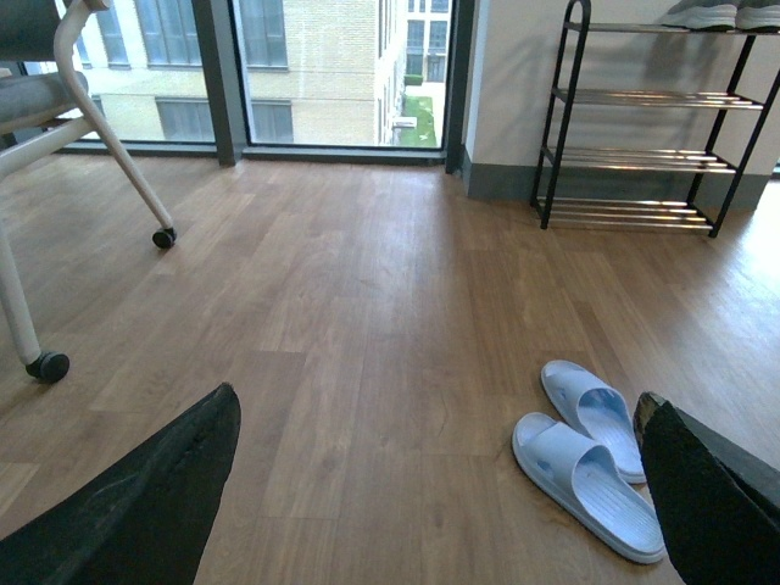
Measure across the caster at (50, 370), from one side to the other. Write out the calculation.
Physical size ≈ 4.7 cm
Edges: (40, 356), (58, 379)
Size in pixels = √((58 − 40)² + (379 − 356)²) = 29 px
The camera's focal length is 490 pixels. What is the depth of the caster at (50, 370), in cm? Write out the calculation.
Distance = focal length × physical size / size in pixels = 490 × 4.7 / 29 = 79.4 cm
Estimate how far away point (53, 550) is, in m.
0.058
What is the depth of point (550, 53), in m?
1.281
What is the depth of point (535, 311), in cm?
99.6
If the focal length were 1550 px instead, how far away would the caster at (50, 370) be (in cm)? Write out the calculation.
Distance = focal length × physical size / size in pixels = 1550 × 4.7 / 29 = 251.2 cm
